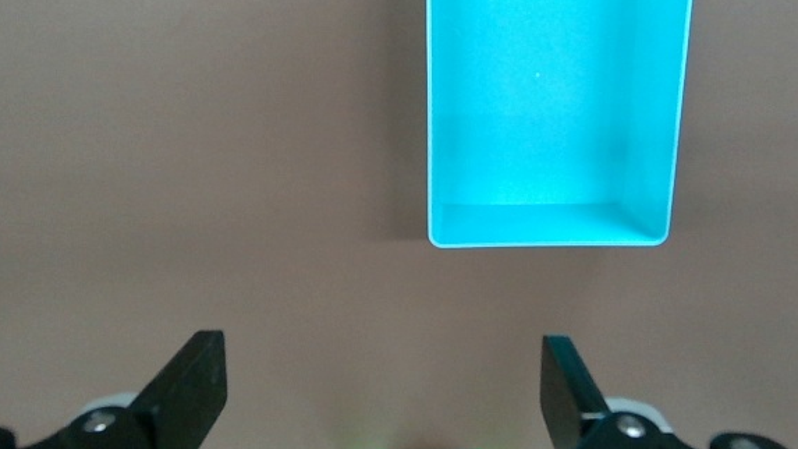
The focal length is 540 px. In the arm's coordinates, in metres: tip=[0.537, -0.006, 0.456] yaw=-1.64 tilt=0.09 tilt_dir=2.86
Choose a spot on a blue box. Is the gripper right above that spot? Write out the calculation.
Blue box: pixel (678, 64)
Going straight down, the gripper lands at: (417, 121)
Offset right in the picture ≈ 0.248 m
Offset up in the picture ≈ 0.066 m
Picture right, in the arm's axes = (cos(yaw), sin(yaw)) = (cos(-1.64), sin(-1.64)) = (-0.069, -0.998)
Picture up, in the arm's axes = (-sin(yaw), cos(yaw)) = (0.998, -0.069)
Move = offset right × picture right + offset up × picture up = 0.248 × (-0.069, -0.998) + 0.066 × (0.998, -0.069) = (0.049, -0.252) m
Goal = tip + move = (0.537, -0.006) + (0.049, -0.252) = (0.586, -0.258) m
Distance to move = √(0.049² + (-0.252)²) = 0.257 m
Lined up (within 0.02 m)? 0.257 ≥ 0.02, so no
